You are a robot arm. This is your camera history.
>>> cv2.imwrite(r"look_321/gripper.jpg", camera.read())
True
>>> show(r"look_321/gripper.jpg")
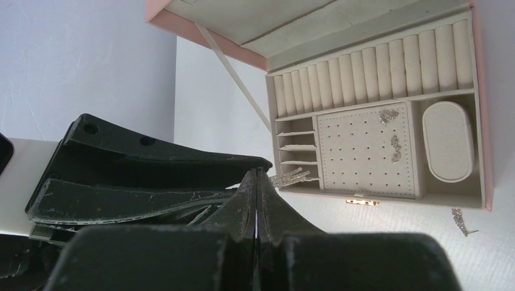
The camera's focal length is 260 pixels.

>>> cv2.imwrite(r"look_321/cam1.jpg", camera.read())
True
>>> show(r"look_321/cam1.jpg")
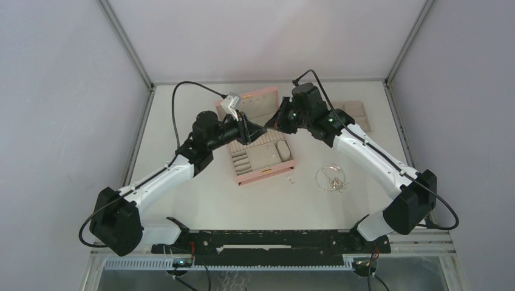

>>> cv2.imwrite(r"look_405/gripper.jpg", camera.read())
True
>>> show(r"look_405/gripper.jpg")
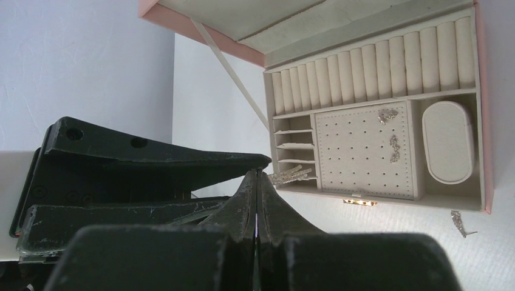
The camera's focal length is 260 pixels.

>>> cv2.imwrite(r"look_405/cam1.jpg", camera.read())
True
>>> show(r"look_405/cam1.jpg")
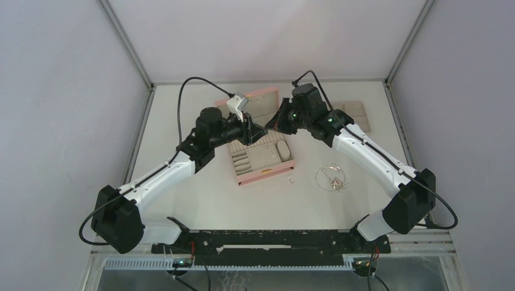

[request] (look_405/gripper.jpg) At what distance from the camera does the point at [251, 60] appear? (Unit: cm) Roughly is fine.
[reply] 34 cm from the camera.
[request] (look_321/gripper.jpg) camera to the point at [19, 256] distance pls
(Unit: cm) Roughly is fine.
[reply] Close to 16 cm.
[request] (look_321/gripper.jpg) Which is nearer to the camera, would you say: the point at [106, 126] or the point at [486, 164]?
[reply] The point at [106, 126] is in front.
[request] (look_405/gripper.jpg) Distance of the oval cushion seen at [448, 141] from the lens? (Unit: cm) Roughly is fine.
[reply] Roughly 22 cm.
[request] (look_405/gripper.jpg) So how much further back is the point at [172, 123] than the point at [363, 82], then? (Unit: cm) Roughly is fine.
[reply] by 48 cm
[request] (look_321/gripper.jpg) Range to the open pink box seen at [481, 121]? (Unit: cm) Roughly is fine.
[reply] It's roughly 21 cm from the lens.
